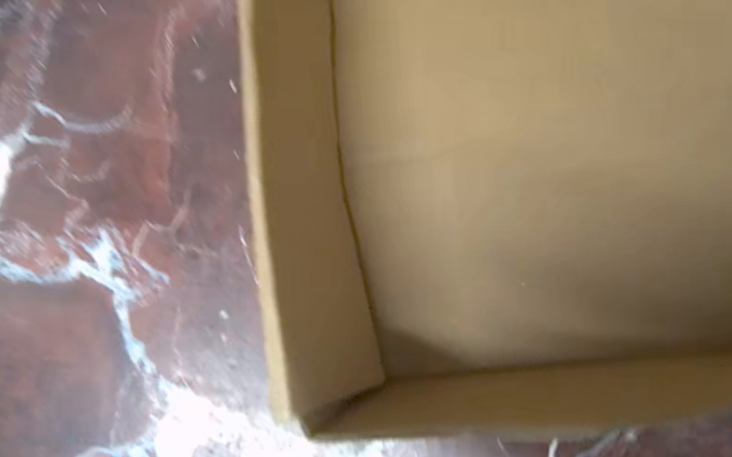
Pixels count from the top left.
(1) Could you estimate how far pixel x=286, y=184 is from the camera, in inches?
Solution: 6.4 in
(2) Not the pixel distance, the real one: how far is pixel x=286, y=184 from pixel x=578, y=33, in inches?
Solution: 3.8 in
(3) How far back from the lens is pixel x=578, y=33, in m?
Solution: 0.186 m
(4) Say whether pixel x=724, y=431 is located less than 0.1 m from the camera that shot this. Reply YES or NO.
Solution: NO
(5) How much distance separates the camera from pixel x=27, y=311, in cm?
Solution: 22.9 cm
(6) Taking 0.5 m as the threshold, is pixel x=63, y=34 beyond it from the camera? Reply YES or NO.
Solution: NO
